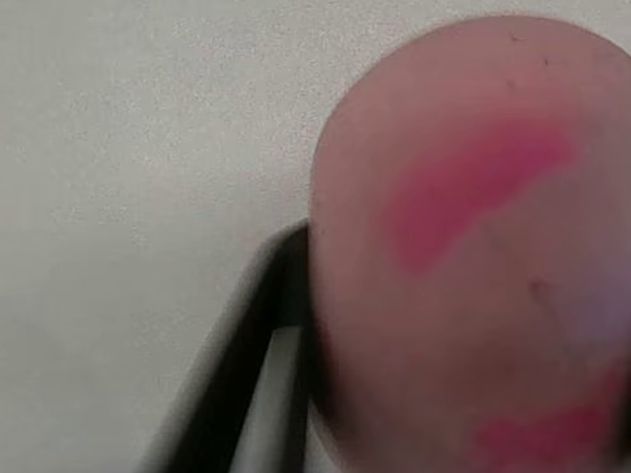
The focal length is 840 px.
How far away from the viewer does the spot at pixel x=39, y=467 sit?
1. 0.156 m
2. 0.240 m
1
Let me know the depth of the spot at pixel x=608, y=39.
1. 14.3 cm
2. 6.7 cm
1
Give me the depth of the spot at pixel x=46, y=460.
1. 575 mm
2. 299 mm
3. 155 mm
3
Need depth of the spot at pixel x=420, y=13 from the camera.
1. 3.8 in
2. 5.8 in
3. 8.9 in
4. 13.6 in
2
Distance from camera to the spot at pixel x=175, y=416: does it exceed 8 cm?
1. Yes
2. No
1
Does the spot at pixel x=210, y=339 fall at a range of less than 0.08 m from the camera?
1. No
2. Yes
1
